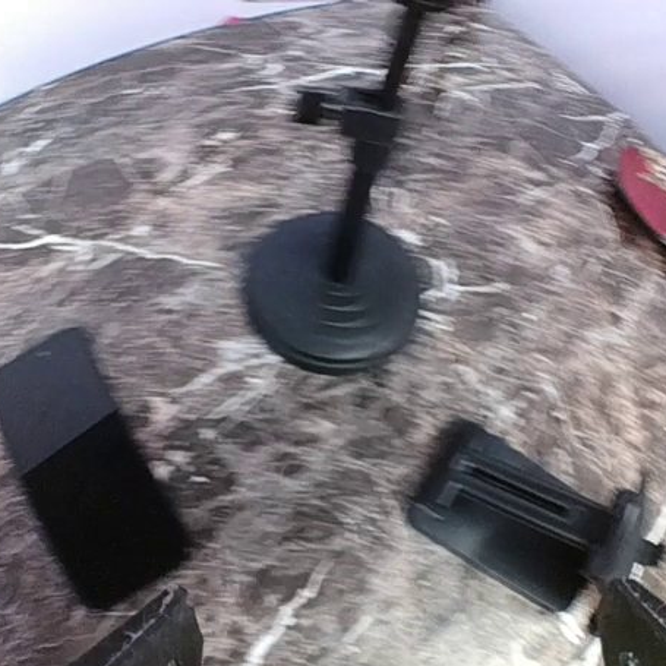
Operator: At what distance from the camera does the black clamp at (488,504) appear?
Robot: Approximately 249 mm
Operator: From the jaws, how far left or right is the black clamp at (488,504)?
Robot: Right 47 mm
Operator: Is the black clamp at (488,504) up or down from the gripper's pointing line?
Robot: Down
